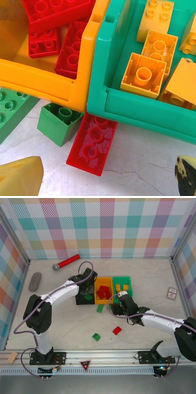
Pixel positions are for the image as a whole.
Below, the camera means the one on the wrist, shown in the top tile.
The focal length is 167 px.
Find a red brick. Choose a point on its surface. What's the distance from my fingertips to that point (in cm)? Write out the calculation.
Where the fingertips would meet: at (108, 164), depth ≈ 9.3 cm
Red brick: at (92, 144), depth ≈ 14.6 cm
Forward = object depth − fingertip depth = 14.6 − 9.3 = 5.3 cm
Right of the fingertips ≈ -1.4 cm
Down from the fingertips ≈ 0.2 cm
Distance = √(forward² + right² + down²) = √(5.3² + (-1.4)² + 0.2²) = 5.5 cm
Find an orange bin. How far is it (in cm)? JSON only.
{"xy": [28, 78], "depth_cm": 14.6}
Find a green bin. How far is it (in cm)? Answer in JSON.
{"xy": [154, 110], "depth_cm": 13.2}
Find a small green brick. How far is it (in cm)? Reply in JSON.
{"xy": [59, 122], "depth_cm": 14.5}
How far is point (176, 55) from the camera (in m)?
0.191
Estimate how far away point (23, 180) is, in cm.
7.3
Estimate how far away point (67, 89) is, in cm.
14.1
